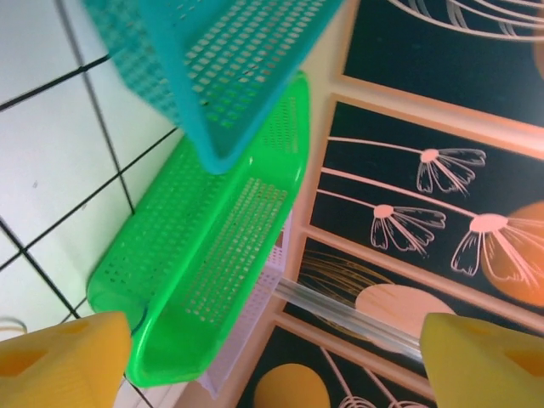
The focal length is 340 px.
Along the approach direction, how far must the gripper still advance to reach the teal basket at [212, 63]?
0.269 m

how much left or right till im lined up with the bright green basket at [180, 268]
Left by 0.077 m

Are you pointing at the teal basket at [212, 63] closely enough that the miss is under 0.04 m?
No

Estimate how far from the lens the bright green basket at [180, 268] is.
0.279 m

